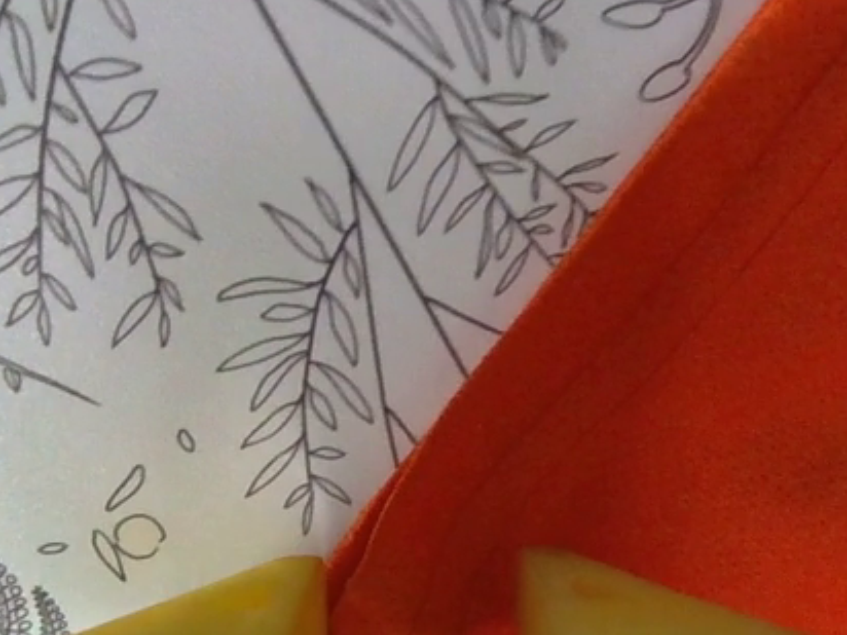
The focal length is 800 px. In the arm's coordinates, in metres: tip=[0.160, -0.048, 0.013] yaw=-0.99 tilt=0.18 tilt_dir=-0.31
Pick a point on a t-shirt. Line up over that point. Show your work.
T-shirt: at (769, 319)
Going straight down, the gripper lands at: (419, 585)
Error right in the picture ≈ 0.040 m
Error up in the picture ≈ 0.031 m
Picture right, in the arm's axes = (cos(yaw), sin(yaw)) = (cos(-0.99), sin(-0.99)) = (0.549, -0.836)
Picture up, in the arm's axes = (-sin(yaw), cos(yaw)) = (0.836, 0.549)
Move = error right * picture right + error up * picture up = 0.040 * (0.549, -0.836) + 0.031 * (0.836, 0.549) = (0.048, -0.016) m
New position = tip + move = (0.160, -0.048) + (0.048, -0.016) = (0.208, -0.064) m
Distance to move = sqrt(0.048^2 + (-0.016)^2) = 0.051 m
Lined up already (within 0.02 m)? 0.051 >= 0.02, so no
